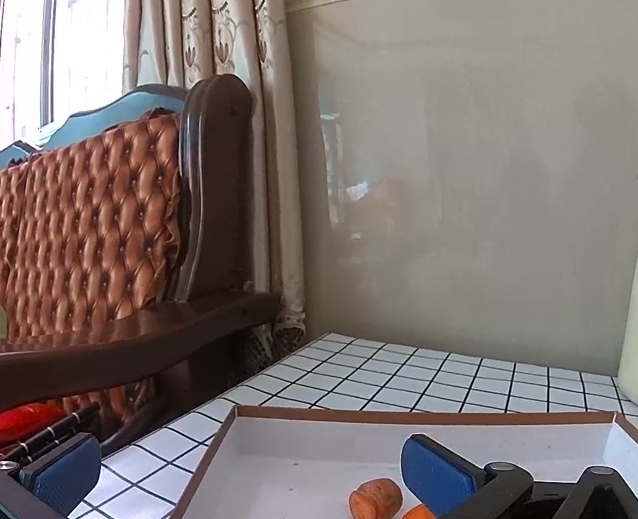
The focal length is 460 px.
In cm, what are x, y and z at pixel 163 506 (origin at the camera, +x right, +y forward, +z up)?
(-10.5, 27.2, -17.0)

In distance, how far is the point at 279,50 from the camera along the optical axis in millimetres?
679

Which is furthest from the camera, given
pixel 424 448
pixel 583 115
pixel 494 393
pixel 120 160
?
pixel 120 160

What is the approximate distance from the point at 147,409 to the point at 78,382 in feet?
0.671

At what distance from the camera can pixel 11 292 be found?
2.564ft

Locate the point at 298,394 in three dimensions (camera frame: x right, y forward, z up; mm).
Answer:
(-21, 476, -143)

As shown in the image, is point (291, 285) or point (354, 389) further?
point (291, 285)

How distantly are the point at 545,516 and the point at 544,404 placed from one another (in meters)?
0.430

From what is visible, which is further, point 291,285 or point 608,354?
point 291,285

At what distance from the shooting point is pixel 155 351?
460mm

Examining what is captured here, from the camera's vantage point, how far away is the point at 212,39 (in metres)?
0.707

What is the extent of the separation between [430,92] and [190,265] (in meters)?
0.422

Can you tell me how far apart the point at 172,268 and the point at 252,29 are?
1.349ft

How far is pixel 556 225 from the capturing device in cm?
56.7

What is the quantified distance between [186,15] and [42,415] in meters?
0.707

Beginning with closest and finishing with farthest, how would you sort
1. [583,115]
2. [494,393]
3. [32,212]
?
[494,393]
[583,115]
[32,212]

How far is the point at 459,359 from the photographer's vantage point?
0.586 metres

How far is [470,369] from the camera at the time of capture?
54.9 cm

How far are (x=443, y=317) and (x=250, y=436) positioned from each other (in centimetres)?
39.7

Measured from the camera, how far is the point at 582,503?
72 millimetres

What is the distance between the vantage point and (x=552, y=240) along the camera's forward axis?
22.52 inches

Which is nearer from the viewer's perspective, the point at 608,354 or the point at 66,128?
the point at 608,354

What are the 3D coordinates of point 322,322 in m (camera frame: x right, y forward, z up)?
(0.006, 0.746, -0.102)
